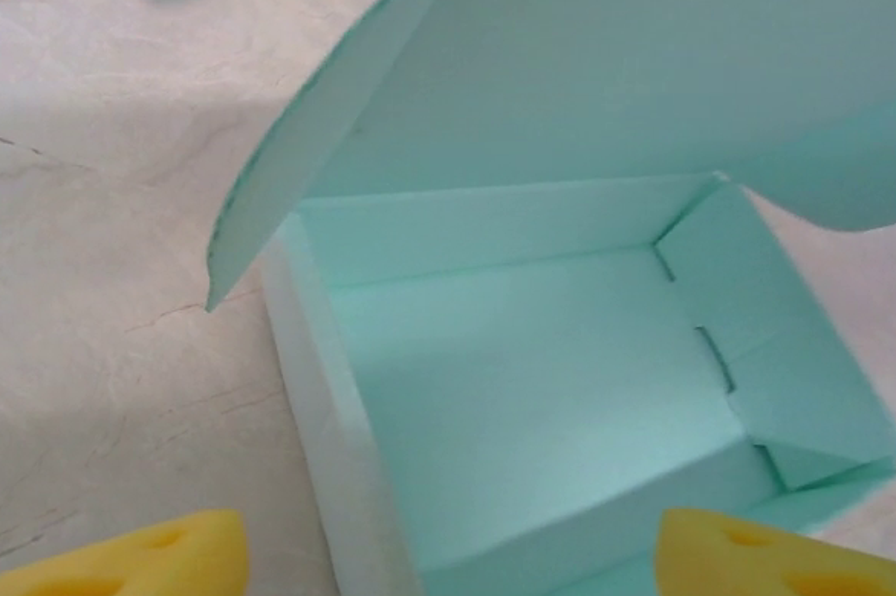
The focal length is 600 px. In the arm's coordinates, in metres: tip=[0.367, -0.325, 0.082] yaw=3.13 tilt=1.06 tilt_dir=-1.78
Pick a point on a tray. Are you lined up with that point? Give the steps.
Tray: pixel (531, 405)
Going straight down, the gripper lands at: (415, 564)
Gap right in the image ≈ 0.046 m
Gap up in the image ≈ 0.056 m
Image right, in the arm's axes = (cos(yaw), sin(yaw)) = (cos(3.13), sin(3.13)) = (-1.000, 0.012)
Image up, in the arm's axes = (-sin(yaw), cos(yaw)) = (-0.012, -1.000)
Move = gap right · image right + gap up · image up = 0.046 · (-1.000, 0.012) + 0.056 · (-0.012, -1.000) = (-0.047, -0.055) m
Goal = tip + move = (0.367, -0.325) + (-0.047, -0.055) = (0.320, -0.380) m
Length of the move = √((-0.047)² + (-0.055)²) = 0.072 m
Lined up (within 0.02 m)? 0.072 ≥ 0.02, so no
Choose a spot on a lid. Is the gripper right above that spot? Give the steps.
Lid: pixel (623, 84)
Going straight down, the gripper lands at: (415, 564)
Gap right in the image ≈ 0.029 m
Gap up in the image ≈ 0.088 m
Image right, in the arm's axes = (cos(yaw), sin(yaw)) = (cos(3.13), sin(3.13)) = (-1.000, 0.012)
Image up, in the arm's axes = (-sin(yaw), cos(yaw)) = (-0.012, -1.000)
Move = gap right · image right + gap up · image up = 0.029 · (-1.000, 0.012) + 0.088 · (-0.012, -1.000) = (-0.030, -0.088) m
Goal = tip + move = (0.367, -0.325) + (-0.030, -0.088) = (0.337, -0.413) m
Length of the move = √((-0.030)² + (-0.088)²) = 0.093 m
Lined up (within 0.02 m)? 0.093 ≥ 0.02, so no
